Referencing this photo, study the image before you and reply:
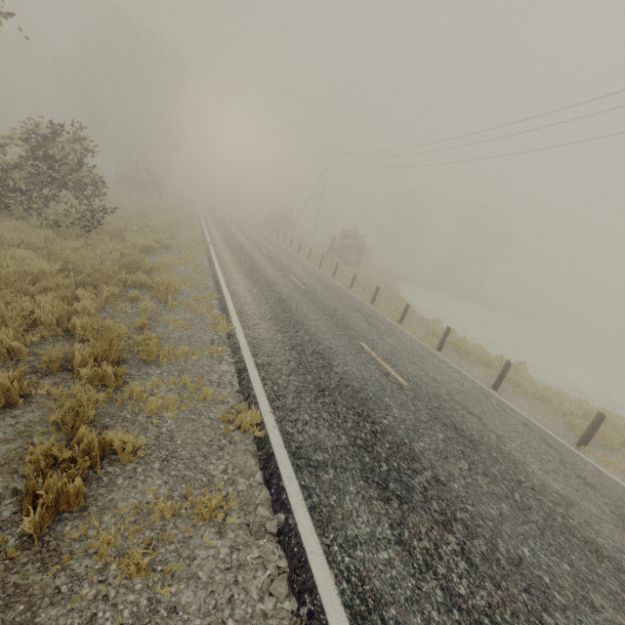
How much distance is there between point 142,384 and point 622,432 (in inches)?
483

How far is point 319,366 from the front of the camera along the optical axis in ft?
22.5

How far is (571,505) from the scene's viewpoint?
4941 mm

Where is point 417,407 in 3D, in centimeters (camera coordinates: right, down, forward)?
(215, 195, 640)

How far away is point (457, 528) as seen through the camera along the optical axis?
379 centimetres

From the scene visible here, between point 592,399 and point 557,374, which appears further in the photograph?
point 557,374

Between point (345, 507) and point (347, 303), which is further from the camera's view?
point (347, 303)

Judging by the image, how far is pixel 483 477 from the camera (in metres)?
4.89

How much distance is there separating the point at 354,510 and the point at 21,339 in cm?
555

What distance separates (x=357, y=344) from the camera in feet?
29.3

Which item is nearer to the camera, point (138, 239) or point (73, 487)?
point (73, 487)

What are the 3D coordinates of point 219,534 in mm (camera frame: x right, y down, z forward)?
(-925, 2204, 3100)

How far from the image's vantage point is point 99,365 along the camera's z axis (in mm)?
4828

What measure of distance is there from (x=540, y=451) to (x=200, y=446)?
6.64 meters

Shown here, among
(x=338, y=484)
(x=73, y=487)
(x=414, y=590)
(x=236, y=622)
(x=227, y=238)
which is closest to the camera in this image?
(x=236, y=622)

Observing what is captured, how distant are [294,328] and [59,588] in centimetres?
662

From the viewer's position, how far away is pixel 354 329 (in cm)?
1020

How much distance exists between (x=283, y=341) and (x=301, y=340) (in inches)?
21.7

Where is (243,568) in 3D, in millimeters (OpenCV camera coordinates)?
(-634, 2362, 2879)

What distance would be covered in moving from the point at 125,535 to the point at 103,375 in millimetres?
2424

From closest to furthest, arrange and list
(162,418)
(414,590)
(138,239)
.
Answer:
(414,590)
(162,418)
(138,239)

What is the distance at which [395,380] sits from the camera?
24.1ft

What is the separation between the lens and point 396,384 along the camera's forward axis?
283 inches
